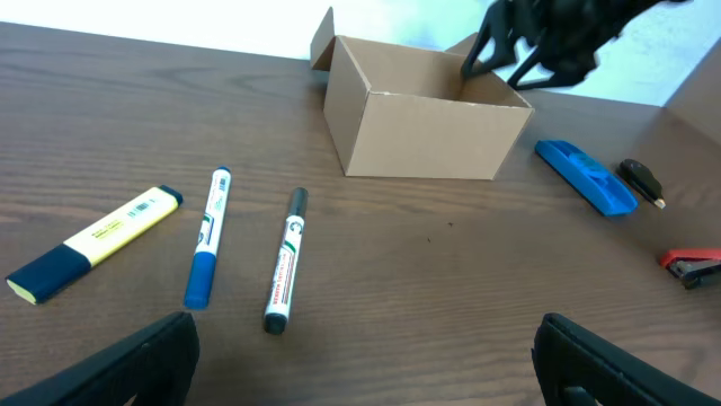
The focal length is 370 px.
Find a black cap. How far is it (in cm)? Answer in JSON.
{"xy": [276, 320], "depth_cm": 23.8}
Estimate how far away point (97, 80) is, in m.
0.411
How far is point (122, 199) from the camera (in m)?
0.296
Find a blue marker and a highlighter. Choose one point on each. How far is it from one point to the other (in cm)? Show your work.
Blue marker: pixel (211, 226), depth ≈ 27.8 cm
Highlighter: pixel (69, 261), depth ≈ 23.1 cm
Gap in the image plane ≈ 7.4 cm
Depth gap = 27.8 − 23.1 = 4.7 cm
Straight-line distance = √(gap in the image plane² + depth gap²) = √(7.4² + 4.7²) = 8.8 cm
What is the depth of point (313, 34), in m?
0.567
